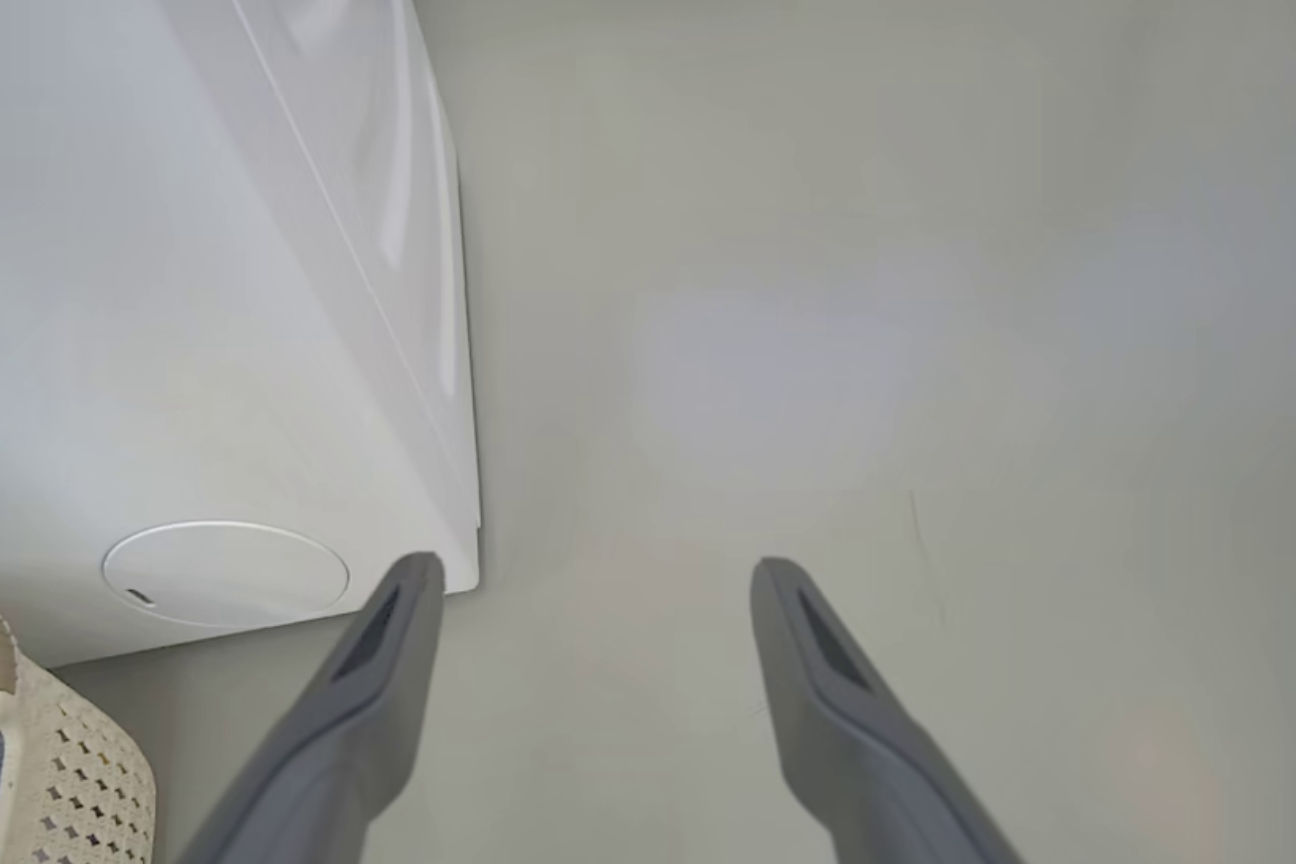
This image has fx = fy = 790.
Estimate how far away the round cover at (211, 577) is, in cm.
33.2
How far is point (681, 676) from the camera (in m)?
0.373
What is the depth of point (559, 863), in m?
0.337
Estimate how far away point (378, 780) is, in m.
0.077
